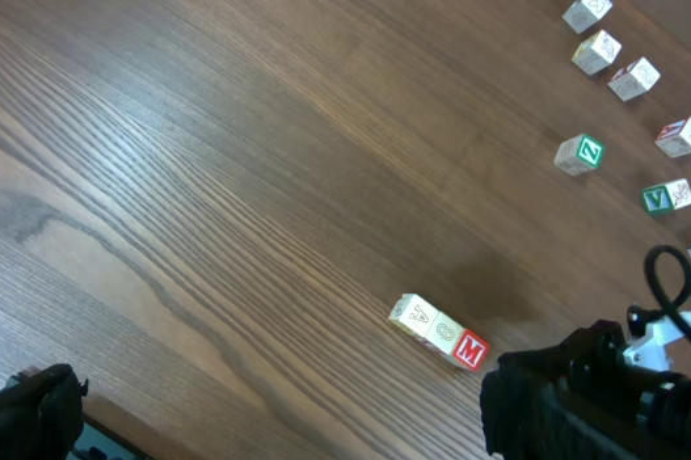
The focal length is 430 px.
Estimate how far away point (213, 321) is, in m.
0.389
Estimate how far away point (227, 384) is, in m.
0.383
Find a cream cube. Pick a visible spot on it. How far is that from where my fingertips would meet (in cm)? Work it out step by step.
Where the fingertips would meet: pixel (283, 387), depth: about 9.5 cm
Cream cube: pixel (597, 51), depth: about 48.2 cm
Forward = object depth - fingertip depth = 48.2 - 9.5 = 38.7 cm
Right of the fingertips: about 35.6 cm
Down from the fingertips: about -24.6 cm
Straight-line distance = sqrt(forward^2 + right^2 + down^2) = sqrt(38.7^2 + 35.6^2 + (-24.6)^2) = 58.1 cm
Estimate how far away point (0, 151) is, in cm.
37.6
